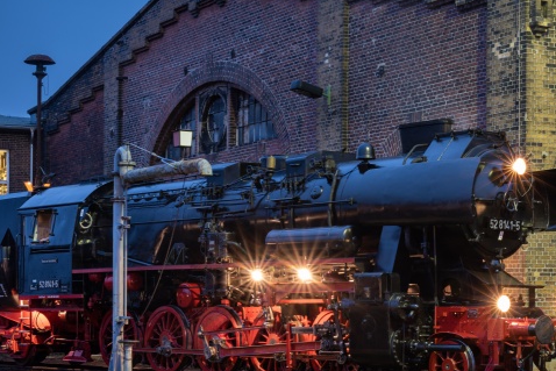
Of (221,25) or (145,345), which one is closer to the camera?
(145,345)

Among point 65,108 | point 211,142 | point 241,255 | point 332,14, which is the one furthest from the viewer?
point 65,108

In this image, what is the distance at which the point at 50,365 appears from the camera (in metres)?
21.8

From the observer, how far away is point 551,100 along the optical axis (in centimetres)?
1748

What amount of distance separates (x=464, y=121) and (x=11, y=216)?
8895 millimetres

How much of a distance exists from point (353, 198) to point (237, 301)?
313cm

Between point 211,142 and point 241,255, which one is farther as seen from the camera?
point 211,142

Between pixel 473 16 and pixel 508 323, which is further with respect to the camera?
pixel 473 16

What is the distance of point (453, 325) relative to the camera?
14192mm

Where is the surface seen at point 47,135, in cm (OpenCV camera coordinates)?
(-639, -138, 3210)

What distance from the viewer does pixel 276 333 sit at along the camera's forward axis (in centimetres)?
1628

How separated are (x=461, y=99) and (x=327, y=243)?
16.6 feet

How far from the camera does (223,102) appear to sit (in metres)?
25.2

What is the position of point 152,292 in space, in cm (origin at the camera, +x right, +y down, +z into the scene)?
(-199, 170, 1857)

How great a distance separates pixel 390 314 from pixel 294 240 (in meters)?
2.02

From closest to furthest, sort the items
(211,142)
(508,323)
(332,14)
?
(508,323)
(332,14)
(211,142)

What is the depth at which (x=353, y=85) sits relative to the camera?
21131 millimetres

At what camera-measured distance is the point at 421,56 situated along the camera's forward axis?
19665mm

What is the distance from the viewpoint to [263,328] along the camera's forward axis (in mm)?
16462

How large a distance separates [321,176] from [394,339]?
9.29 ft

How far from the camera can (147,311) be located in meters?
18.9

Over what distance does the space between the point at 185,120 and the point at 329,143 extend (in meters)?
6.19

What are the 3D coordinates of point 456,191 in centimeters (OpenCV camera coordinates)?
(205, 7, 1358)
